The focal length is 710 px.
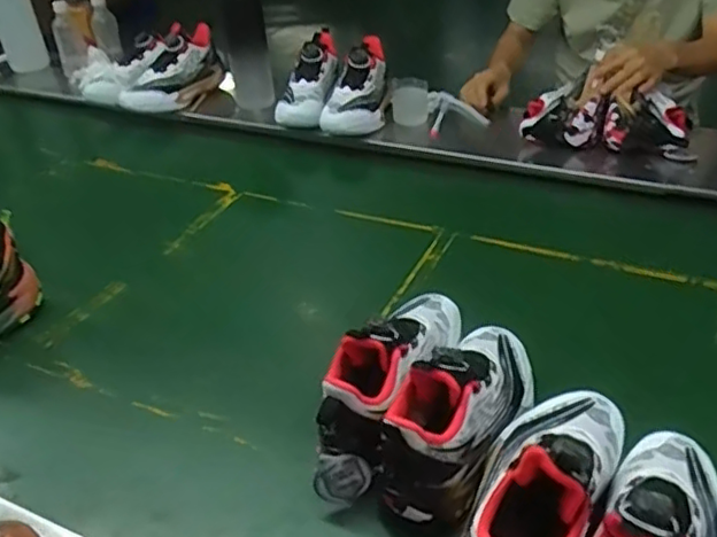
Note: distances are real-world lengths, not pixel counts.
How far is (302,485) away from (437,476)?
0.141 m

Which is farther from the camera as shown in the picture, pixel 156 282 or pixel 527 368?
pixel 156 282

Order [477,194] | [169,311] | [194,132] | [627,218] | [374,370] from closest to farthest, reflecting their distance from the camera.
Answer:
[374,370]
[169,311]
[627,218]
[477,194]
[194,132]

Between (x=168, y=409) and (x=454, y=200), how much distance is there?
61.0 centimetres

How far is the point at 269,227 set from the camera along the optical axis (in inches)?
41.90

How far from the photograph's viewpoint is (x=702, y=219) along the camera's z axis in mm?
1008

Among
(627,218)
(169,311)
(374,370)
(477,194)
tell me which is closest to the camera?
(374,370)

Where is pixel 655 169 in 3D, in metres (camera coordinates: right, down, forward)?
(0.469, -0.157, 1.100)

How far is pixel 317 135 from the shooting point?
1.247 meters

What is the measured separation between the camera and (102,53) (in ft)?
5.099

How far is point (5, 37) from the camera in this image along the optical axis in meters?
1.640

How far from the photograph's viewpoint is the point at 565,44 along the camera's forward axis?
59.15 inches

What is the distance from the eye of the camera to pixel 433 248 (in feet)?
3.272

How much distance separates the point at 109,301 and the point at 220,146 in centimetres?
52.5

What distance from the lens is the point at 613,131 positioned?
43.14 inches

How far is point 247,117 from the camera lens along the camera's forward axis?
139.9 centimetres

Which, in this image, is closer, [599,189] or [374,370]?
[374,370]

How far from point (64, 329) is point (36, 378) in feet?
0.301

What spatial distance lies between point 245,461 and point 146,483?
94 mm

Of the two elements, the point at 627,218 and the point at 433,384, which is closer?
the point at 433,384

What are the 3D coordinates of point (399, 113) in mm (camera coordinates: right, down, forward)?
(76, -287, 1300)

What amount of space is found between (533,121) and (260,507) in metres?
0.776

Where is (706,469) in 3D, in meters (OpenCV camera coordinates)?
(0.291, 0.169, 0.582)
